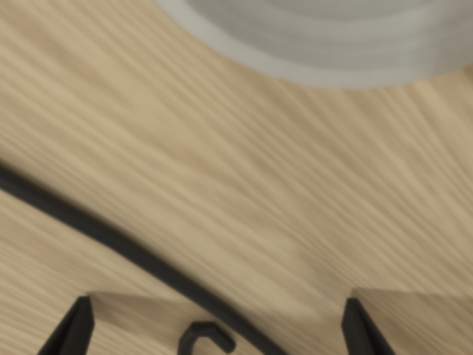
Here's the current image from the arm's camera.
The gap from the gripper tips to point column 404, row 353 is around 7.1 cm.
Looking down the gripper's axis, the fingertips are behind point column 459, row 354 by 0.8 cm.
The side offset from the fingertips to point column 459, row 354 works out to 8.5 cm to the right.
